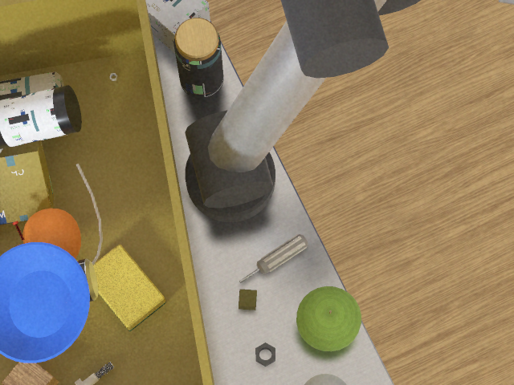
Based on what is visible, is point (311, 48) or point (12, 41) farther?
point (12, 41)

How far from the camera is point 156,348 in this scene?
5.905 feet

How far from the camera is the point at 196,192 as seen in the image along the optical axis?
5.988 ft

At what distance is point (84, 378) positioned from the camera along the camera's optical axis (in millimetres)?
1789

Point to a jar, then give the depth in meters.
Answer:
(198, 58), 1.755 meters

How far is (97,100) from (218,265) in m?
0.286

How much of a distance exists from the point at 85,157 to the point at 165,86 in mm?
149

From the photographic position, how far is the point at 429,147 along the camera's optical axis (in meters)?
2.645

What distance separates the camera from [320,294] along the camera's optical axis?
175.1 cm

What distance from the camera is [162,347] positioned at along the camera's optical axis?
1.800 m

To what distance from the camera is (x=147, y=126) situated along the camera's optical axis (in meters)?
1.885

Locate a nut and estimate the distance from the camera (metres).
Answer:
(262, 348), 1.789 metres

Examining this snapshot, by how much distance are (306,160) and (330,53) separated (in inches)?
50.10

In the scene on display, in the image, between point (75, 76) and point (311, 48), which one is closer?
point (311, 48)

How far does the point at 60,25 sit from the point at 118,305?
36.9cm

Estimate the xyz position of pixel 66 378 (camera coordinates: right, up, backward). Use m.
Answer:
(-0.246, -0.241, -1.790)

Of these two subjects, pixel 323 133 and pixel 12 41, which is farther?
pixel 323 133

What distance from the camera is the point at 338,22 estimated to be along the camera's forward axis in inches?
53.42

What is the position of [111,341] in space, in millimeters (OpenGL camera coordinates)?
(-190, -194, -1803)
